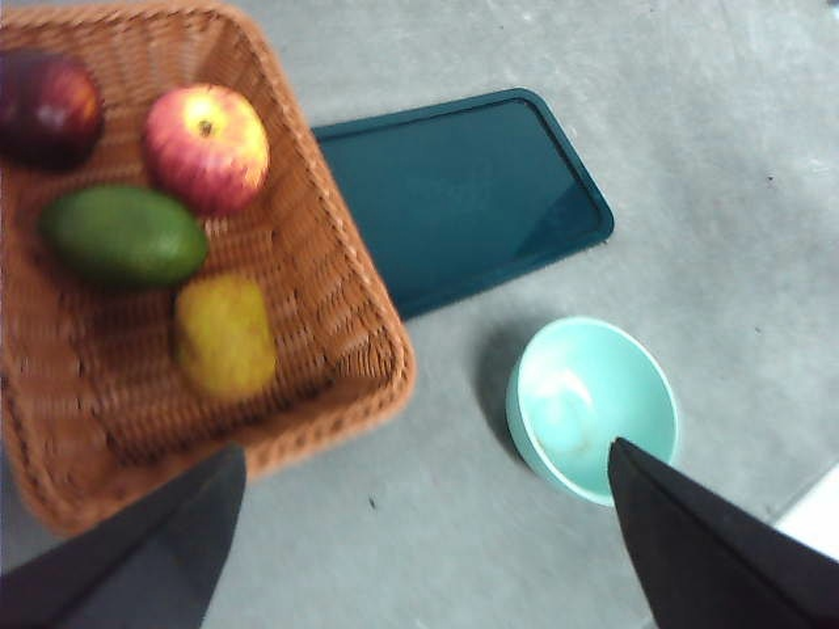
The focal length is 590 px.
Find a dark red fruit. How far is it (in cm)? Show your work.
Location: (46, 106)
Edge pixels: (51, 53), (51, 167)
Apparent size = 167 − 53 = 114 px
Real size ≈ 6.3 cm
Depth = focal length × real size / apparent size = 590 × 6.3 / 114 = 32.6 cm
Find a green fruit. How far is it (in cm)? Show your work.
Location: (122, 237)
Edge pixels: (120, 286), (125, 186)
Apparent size = √((125 − 120)² + (286 − 186)²) = 100 px
Real size ≈ 5.5 cm
Depth = focal length × real size / apparent size = 590 × 5.5 / 100 = 32.5 cm
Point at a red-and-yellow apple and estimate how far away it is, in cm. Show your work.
Location: (206, 147)
Edge pixels: (191, 85), (224, 213)
Apparent size = √((224 − 191)² + (213 − 85)²) = 132 px
Real size ≈ 7.4 cm
Depth = focal length × real size / apparent size = 590 × 7.4 / 132 = 33.1 cm
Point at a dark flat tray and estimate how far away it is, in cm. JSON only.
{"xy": [459, 190], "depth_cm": 48.1}
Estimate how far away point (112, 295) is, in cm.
34.7
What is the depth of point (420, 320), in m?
0.427
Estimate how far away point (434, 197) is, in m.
0.469
